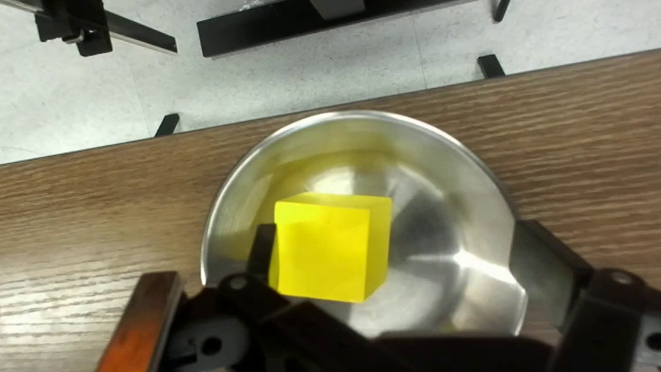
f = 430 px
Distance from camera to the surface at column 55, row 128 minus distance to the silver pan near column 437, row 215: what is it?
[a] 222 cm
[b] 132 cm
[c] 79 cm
[c] 79 cm
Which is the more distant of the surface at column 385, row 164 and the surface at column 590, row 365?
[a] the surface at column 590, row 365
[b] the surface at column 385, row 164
[b] the surface at column 385, row 164
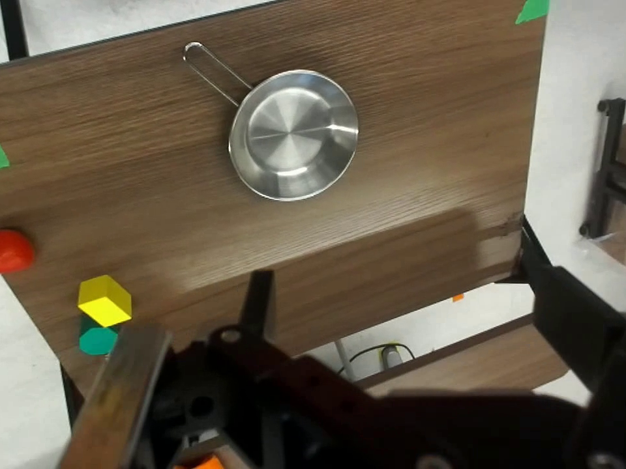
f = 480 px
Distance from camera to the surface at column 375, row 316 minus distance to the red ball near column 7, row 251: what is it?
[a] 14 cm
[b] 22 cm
[b] 22 cm
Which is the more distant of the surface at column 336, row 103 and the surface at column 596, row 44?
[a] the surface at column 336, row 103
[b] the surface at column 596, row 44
[b] the surface at column 596, row 44
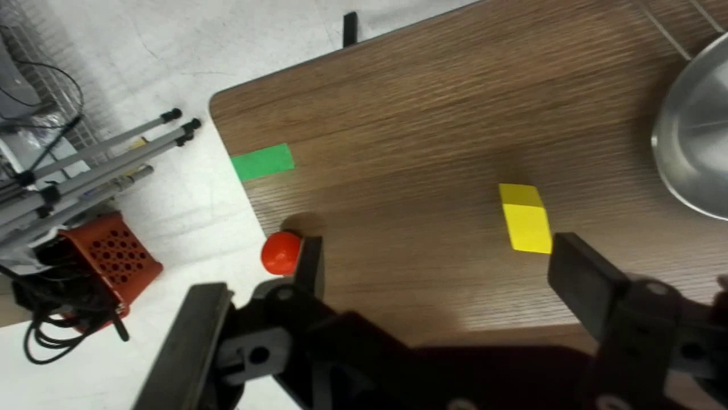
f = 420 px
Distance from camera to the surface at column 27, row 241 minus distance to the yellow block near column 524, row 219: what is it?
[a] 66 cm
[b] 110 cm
[a] 66 cm
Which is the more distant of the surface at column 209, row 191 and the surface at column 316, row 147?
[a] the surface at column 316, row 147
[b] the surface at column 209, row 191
[b] the surface at column 209, row 191
